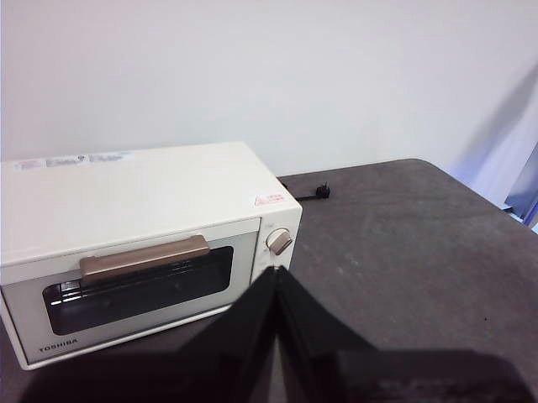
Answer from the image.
Input: Fingertips to the oven: how far? (in m) Number only.
Output: 0.336
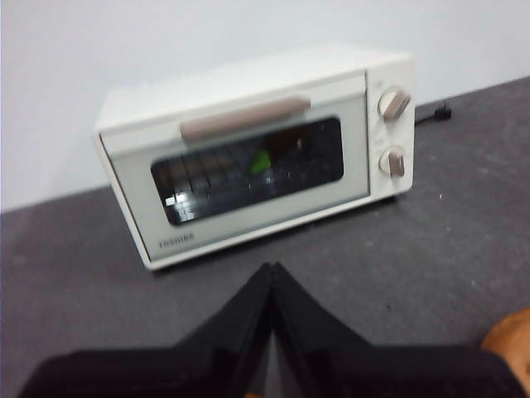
Input: Fingertips to the eggplant at x=261, y=160: how far? (in m) Number only.
Output: 0.343
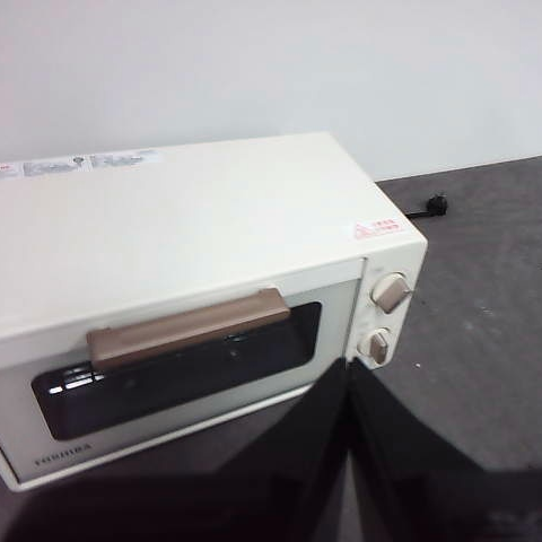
Input: Fingertips to the oven at x=192, y=272: how far? (in m) Number only.
Output: 0.277
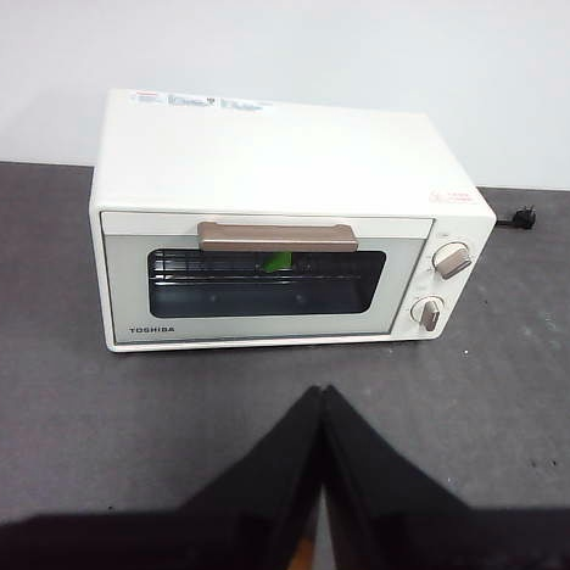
Input: Fingertips to the oven: how far? (in m) Number only.
Output: 0.353
